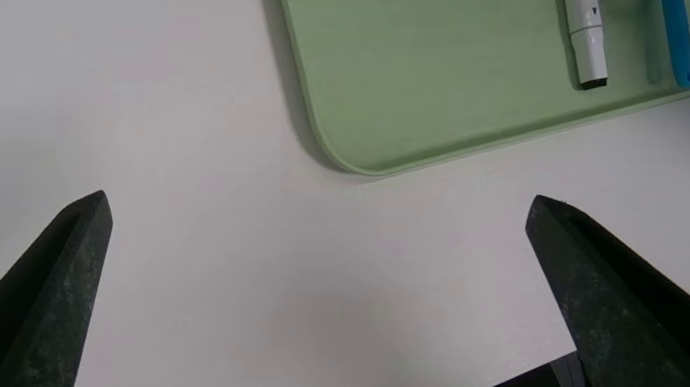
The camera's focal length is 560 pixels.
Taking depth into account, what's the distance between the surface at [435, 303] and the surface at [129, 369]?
17.3 centimetres.

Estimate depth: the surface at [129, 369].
25.4 centimetres.

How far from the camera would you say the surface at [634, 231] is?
39.5 centimetres.

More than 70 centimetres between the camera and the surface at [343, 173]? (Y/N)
N.

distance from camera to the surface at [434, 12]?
33.6 centimetres.

